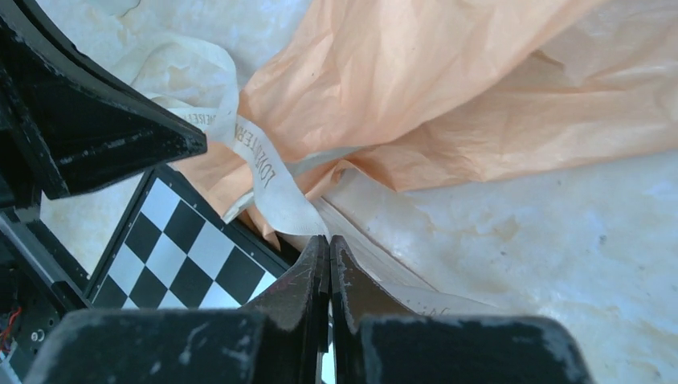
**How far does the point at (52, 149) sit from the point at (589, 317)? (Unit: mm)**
322mm

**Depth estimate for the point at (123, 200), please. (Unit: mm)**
381mm

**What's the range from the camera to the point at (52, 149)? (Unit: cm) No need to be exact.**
17cm

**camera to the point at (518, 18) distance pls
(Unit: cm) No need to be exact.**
14cm

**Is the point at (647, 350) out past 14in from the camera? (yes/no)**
No

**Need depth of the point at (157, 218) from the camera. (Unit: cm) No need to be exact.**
31cm

